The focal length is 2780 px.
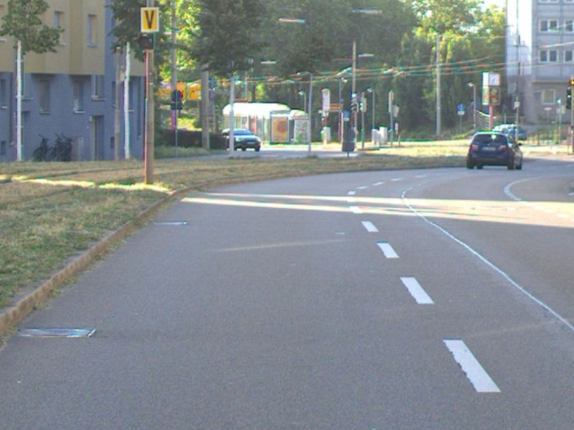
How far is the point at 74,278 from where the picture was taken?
71.3 ft

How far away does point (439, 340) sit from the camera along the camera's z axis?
58.0 ft

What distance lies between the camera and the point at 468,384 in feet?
49.3

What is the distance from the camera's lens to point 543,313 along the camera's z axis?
65.4 feet
